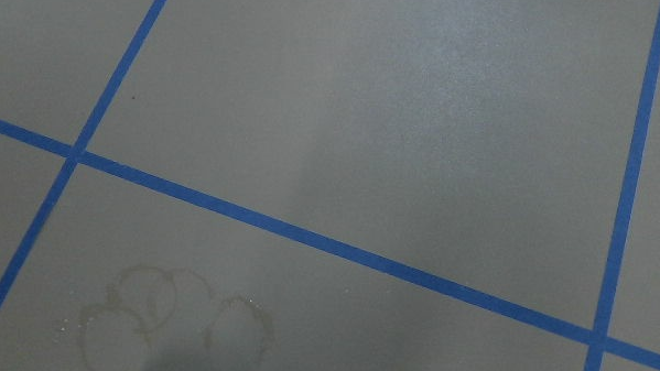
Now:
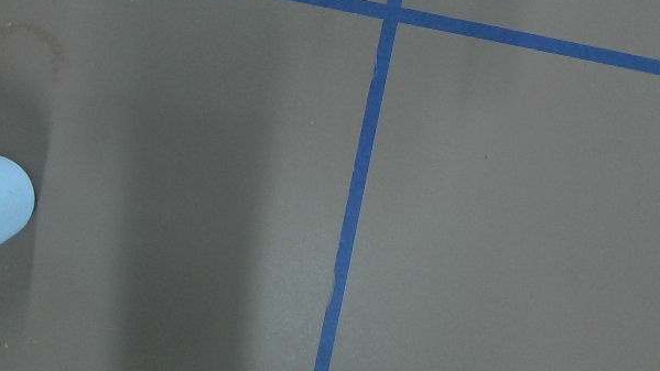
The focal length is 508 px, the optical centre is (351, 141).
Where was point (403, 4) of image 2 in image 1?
[610, 335]
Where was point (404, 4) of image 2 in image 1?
[612, 335]
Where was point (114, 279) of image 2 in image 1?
out of view
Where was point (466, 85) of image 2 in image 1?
out of view
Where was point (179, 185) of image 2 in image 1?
out of view
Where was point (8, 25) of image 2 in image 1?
[229, 299]
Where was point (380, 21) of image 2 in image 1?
[585, 347]
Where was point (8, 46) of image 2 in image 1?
[224, 319]
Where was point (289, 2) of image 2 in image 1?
[495, 315]
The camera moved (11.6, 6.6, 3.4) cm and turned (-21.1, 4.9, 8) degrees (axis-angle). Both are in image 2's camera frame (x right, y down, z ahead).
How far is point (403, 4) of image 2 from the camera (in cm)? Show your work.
Match in image 1: (610, 335)
Lens distortion: small
With the camera's turn undone = (610, 335) rotated by (21.1, -4.9, -8) degrees = (555, 105)
Disparity in x = 555 − 403 = 152 px
Pixels from centre = 555 − 351 = 204 px
Depth = (focal length × move right − pixels from centre × move ahead) ÷ disparity = (508 × 11.6 − 204 × 3.4) ÷ 152 = (5892.8 − 693.6) ÷ 152 = 5199.2 ÷ 152 = 34.2 cm
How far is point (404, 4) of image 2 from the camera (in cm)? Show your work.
Match in image 1: (612, 335)
Lens distortion: small
With the camera's turn undone = (612, 335) rotated by (21.1, -4.9, -8) degrees = (557, 105)
Disparity in x = 557 − 404 = 153 px
Pixels from centre = 557 − 351 = 206 px
Depth = (focal length × move right − pixels from centre × move ahead) ÷ disparity = (508 × 11.6 − 206 × 3.4) ÷ 153 = (5892.8 − 700.4) ÷ 153 = 5192.4 ÷ 153 = 33.9 cm
